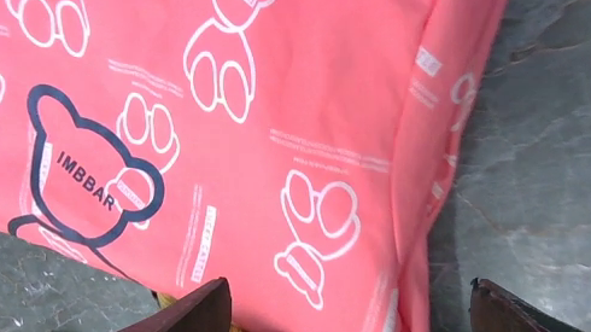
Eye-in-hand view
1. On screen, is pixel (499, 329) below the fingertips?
Yes.
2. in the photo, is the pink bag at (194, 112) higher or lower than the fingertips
The pink bag at (194, 112) is higher in the photo.
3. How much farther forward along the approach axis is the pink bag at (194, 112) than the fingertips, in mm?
85 millimeters along the approach axis.
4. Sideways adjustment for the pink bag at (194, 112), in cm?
Probably 6.6 centimeters left.
